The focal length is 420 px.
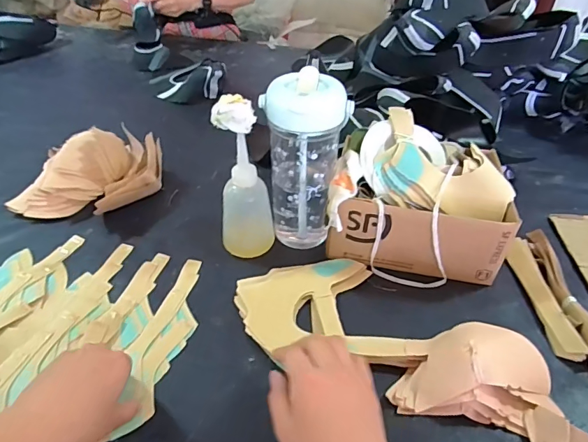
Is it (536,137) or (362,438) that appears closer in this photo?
(362,438)

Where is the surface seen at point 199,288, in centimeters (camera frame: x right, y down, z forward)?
(-11.4, 8.1, 51.0)

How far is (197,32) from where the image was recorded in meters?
1.20

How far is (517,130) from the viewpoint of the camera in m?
0.85

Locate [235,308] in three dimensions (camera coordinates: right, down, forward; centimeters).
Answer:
(-6.7, 10.0, 48.5)

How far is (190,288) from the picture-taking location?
0.51m

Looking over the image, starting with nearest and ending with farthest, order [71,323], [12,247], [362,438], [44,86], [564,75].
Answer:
1. [362,438]
2. [71,323]
3. [12,247]
4. [564,75]
5. [44,86]

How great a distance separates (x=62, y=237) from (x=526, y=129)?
85.4cm

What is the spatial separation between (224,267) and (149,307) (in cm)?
10.1

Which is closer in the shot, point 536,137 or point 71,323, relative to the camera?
point 71,323

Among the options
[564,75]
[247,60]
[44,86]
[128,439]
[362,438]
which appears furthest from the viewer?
[247,60]

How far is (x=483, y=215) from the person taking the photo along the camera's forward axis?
48.5 cm

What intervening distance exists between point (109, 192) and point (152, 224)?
73 mm

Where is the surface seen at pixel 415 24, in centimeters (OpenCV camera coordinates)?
(20.1, -32.5, 69.8)

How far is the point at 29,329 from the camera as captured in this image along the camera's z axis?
45.1 centimetres

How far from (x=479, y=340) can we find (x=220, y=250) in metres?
0.32

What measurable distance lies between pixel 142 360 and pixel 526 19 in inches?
33.28

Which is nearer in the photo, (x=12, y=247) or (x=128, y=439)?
(x=128, y=439)

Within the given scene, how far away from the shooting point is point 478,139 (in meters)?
0.75

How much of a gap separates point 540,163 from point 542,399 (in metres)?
0.46

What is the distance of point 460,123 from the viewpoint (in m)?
0.74

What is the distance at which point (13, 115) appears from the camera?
2.815ft

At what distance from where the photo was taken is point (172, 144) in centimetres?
77.4
